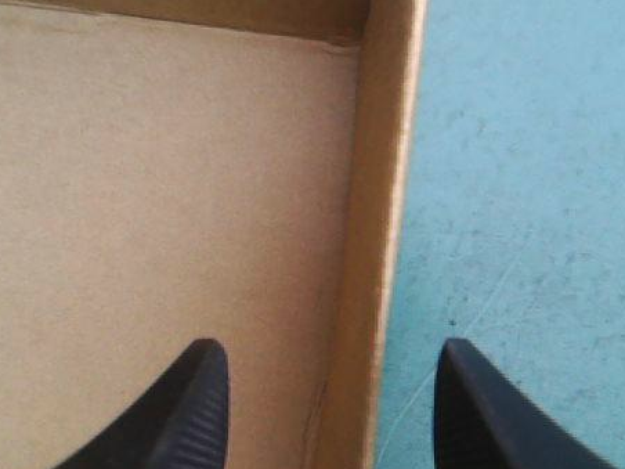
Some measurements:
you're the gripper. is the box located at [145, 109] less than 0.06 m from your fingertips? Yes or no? No.
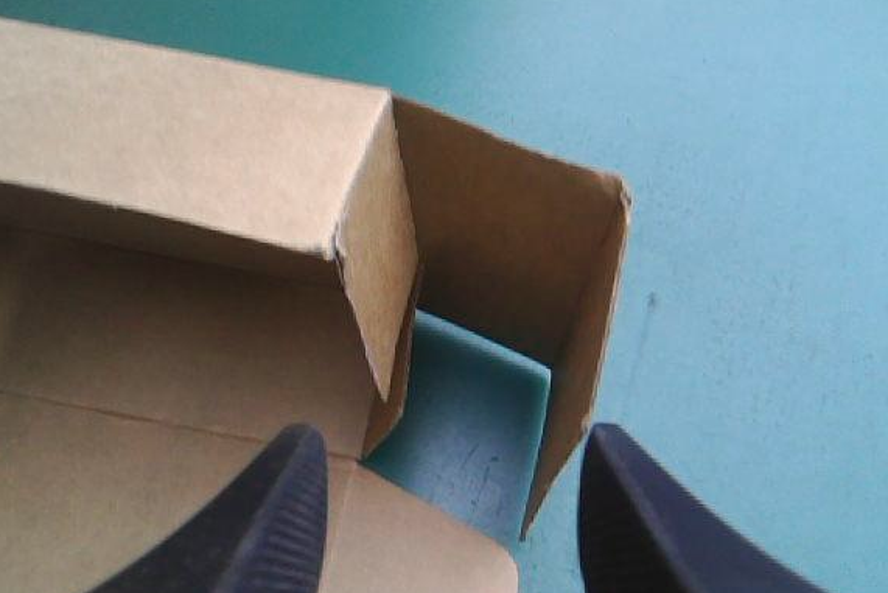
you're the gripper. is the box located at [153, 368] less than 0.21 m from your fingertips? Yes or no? No.
